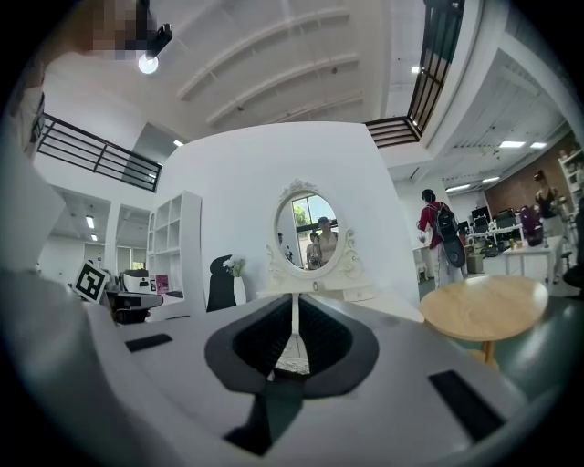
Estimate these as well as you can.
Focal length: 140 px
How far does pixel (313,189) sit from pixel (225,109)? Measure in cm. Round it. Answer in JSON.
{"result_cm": 587}

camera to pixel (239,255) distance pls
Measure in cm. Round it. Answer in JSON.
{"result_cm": 117}

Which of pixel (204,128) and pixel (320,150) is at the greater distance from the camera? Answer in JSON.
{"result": "pixel (204,128)"}

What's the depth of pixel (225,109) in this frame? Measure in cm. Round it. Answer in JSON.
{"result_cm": 394}

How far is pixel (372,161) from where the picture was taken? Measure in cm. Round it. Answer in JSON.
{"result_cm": 92}

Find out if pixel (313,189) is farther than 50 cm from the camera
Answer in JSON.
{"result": true}

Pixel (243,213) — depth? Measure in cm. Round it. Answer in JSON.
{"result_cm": 123}

